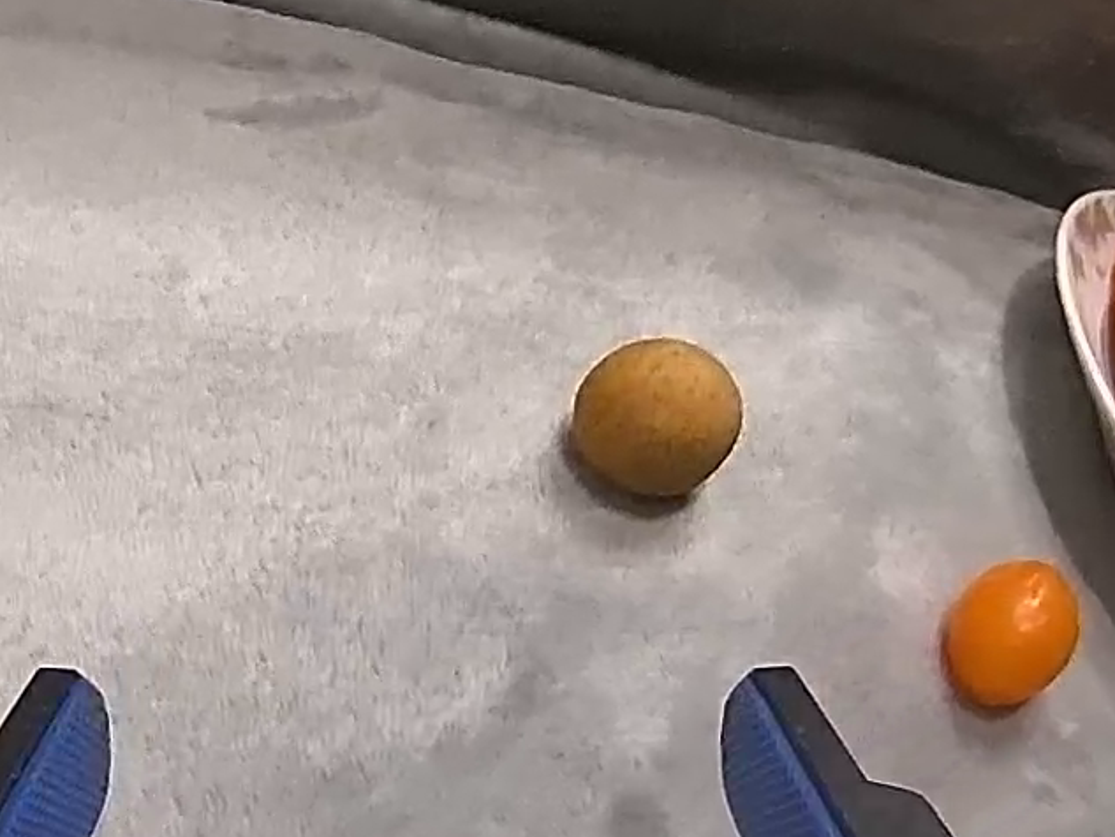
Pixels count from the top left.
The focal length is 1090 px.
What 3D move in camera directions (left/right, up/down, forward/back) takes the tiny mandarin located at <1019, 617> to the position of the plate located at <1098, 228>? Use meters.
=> 0.080 m right, 0.085 m up and 0.084 m forward
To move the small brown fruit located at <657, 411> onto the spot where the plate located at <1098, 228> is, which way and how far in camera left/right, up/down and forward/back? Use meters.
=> 0.147 m right, 0.049 m up and 0.082 m forward
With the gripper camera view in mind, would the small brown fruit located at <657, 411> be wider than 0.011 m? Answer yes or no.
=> yes
